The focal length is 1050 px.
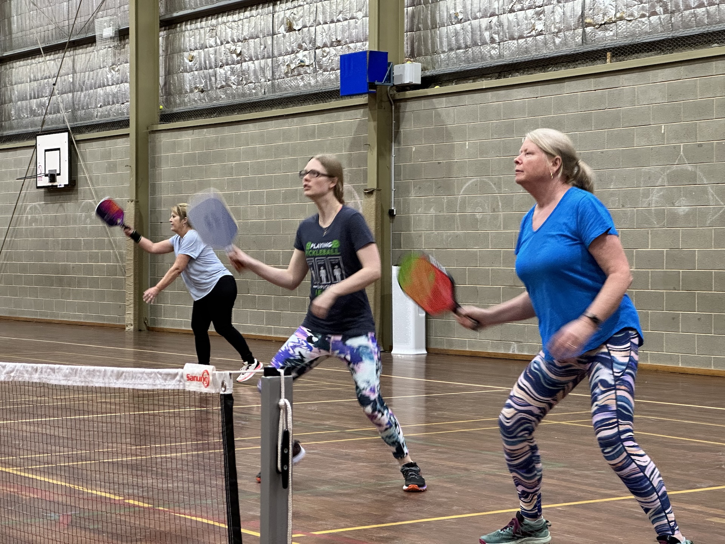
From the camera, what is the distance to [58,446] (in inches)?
250

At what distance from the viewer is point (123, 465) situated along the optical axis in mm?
5793

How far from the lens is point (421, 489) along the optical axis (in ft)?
16.9

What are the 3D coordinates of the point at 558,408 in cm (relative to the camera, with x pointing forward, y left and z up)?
(845, -158, -110)

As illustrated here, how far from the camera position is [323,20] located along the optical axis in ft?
50.3

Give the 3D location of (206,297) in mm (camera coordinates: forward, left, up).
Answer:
(9680, 1444, -232)

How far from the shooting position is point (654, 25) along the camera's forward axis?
38.2 ft

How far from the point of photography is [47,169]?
19.8 metres

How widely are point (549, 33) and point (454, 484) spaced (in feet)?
27.7

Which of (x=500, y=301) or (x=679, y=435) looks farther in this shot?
(x=500, y=301)

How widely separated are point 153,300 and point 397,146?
244 inches

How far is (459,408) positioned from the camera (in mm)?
8453

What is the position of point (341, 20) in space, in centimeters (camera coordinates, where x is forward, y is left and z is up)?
(1502, 30, 361)

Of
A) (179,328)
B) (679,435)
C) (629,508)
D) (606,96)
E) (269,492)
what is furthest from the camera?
(179,328)

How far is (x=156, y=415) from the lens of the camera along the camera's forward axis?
7848mm

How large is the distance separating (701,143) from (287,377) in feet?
28.5

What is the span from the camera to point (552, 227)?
3727 mm

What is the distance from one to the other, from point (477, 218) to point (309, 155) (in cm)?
317

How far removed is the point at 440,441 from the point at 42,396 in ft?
12.4

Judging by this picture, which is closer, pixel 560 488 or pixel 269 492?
pixel 269 492

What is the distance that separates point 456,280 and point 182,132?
6079 millimetres

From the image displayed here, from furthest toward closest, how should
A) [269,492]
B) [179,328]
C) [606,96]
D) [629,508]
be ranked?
[179,328] → [606,96] → [629,508] → [269,492]

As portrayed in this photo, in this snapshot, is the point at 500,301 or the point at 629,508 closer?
the point at 629,508
